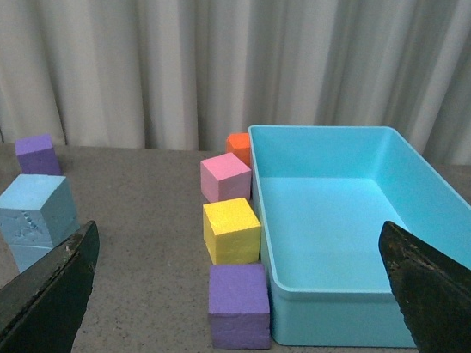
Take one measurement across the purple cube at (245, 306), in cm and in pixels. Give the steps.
True size: about 5.7 cm
Edges: (208, 307), (269, 306)
Apparent size = sqrt((269 - 208)^2 + (307 - 306)^2) = 61 px
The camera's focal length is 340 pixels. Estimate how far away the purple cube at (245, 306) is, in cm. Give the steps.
Depth = focal length * true size / apparent size = 340 * 5.7 / 61 = 31.8 cm
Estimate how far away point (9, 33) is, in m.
0.58
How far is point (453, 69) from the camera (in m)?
0.59
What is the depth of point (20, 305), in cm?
6.6
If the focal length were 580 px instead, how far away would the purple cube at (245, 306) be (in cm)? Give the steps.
Depth = focal length * true size / apparent size = 580 * 5.7 / 61 = 54.2 cm
